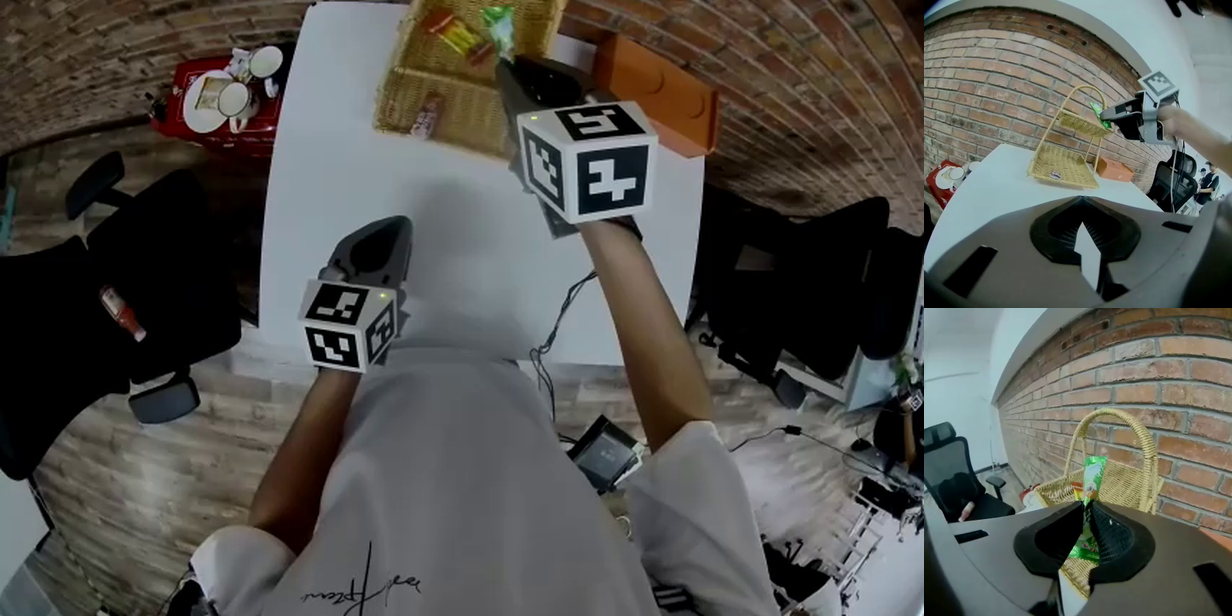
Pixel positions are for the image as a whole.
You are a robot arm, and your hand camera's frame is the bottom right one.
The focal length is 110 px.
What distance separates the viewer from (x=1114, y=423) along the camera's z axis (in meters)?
0.28

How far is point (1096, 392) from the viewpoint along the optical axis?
0.29 meters

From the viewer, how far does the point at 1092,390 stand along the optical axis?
0.29 metres

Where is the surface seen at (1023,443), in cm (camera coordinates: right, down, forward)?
(-51.2, -16.5, 95.5)

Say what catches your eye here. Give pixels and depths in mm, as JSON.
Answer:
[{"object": "green sachet", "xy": [1092, 474], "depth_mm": 118}]

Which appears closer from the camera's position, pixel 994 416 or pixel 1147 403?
pixel 1147 403

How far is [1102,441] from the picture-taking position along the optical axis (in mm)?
332

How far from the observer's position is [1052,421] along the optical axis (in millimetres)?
504

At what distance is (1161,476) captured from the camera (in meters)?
0.23

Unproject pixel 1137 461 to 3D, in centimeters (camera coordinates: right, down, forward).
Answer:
(16.2, 0.1, 27.1)

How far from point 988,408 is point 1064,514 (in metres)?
2.74

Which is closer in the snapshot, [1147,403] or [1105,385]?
[1147,403]

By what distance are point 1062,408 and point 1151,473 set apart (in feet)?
1.38

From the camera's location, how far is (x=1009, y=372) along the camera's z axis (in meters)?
0.57

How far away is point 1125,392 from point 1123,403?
0.03 m

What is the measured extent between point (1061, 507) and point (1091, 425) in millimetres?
302

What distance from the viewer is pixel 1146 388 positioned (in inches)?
7.46

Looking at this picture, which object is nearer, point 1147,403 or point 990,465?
point 1147,403
